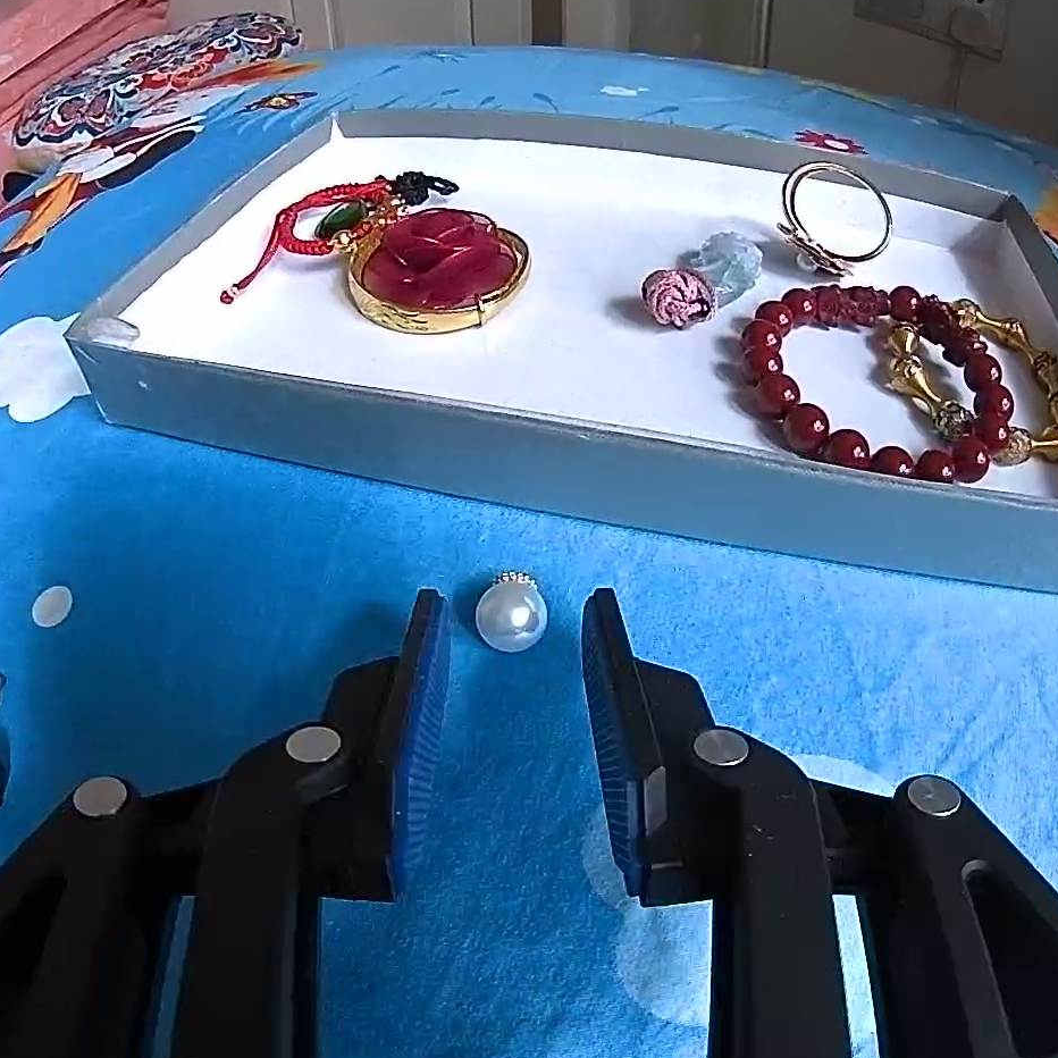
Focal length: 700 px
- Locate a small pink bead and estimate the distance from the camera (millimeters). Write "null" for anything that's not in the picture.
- x=674, y=295, 188 millimeters
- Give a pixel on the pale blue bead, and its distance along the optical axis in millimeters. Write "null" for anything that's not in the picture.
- x=724, y=258, 207 millimeters
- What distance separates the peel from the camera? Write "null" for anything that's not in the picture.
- null
